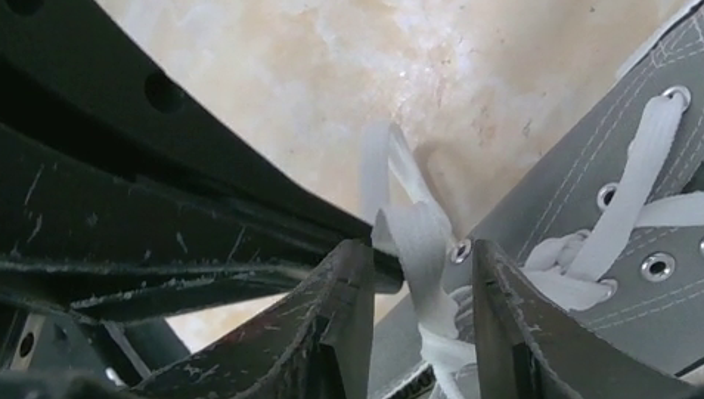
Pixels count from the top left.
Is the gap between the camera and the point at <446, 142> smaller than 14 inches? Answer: Yes
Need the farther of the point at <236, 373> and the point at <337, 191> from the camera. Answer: Out of the point at <236, 373> and the point at <337, 191>, the one further from the camera is the point at <337, 191>.
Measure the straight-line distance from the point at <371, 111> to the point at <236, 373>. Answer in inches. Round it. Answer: In the real scene, the point at <371, 111> and the point at <236, 373> are separated by 8 inches, point to point.
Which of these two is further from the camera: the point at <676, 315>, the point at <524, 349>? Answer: Of the point at <676, 315> and the point at <524, 349>, the camera is farther from the point at <676, 315>.
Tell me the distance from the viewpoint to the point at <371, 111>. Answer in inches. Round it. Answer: The point at <371, 111> lies at roughly 11 inches from the camera.
